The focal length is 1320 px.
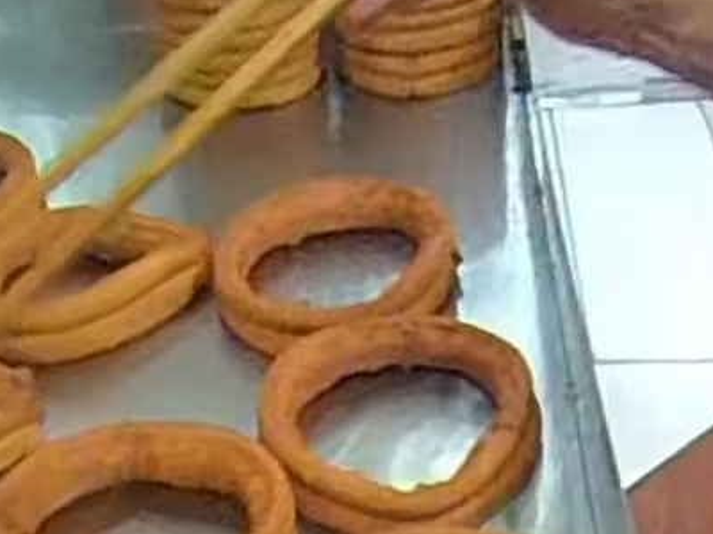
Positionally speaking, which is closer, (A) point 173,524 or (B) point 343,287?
(A) point 173,524

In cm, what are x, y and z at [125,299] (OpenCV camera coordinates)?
(-16.7, 2.4, 95.2)

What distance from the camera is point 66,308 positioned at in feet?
3.119

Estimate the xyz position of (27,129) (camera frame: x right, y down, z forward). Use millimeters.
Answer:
(-374, -157, 1494)

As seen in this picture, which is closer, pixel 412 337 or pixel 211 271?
pixel 412 337

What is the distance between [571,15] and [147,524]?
47.2cm

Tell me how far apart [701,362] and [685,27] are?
2.175 feet

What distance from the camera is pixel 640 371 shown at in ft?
3.359

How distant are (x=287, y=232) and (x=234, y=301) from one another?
0.117 m

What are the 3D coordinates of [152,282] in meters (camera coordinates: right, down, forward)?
(-0.148, 0.011, 0.952)

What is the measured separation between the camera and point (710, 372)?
3.373 feet

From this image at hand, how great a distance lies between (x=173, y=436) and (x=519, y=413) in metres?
0.202

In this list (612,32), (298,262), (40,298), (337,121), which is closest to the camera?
(612,32)

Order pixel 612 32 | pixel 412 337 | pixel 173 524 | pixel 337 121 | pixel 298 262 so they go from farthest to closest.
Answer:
pixel 337 121 > pixel 298 262 > pixel 412 337 > pixel 173 524 > pixel 612 32

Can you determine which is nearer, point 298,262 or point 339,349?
point 339,349

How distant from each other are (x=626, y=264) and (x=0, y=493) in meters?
0.466

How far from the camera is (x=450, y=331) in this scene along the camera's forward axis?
852 millimetres

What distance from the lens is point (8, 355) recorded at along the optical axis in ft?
3.019

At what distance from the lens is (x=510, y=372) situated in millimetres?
789

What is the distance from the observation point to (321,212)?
1027mm

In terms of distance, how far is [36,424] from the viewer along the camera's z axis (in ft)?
2.630

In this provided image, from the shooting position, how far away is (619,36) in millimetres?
412

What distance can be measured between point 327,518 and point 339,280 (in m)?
0.336
